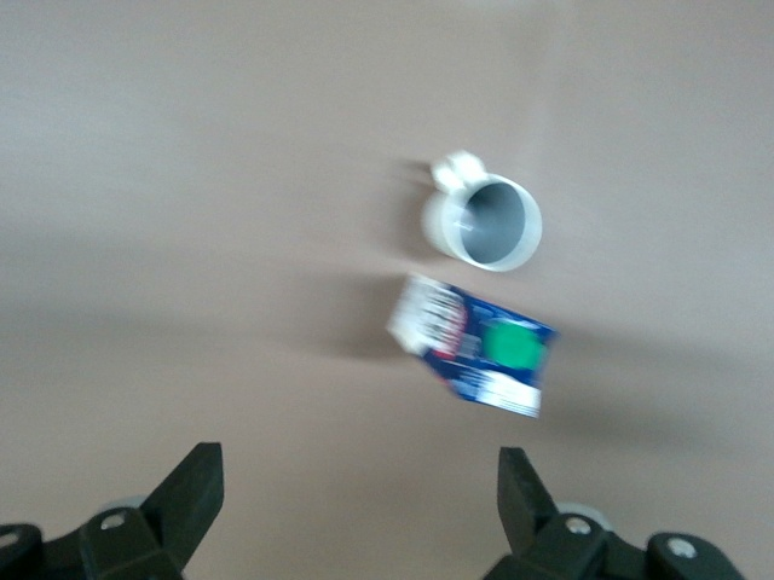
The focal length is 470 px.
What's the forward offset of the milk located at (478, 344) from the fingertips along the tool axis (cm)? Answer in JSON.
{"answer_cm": 21.1}

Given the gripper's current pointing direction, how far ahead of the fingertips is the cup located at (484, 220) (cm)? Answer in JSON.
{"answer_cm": 36.3}

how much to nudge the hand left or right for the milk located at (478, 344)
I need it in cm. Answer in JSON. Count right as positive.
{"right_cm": 8.0}

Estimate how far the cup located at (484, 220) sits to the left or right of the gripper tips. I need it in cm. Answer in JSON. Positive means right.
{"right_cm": 11.3}

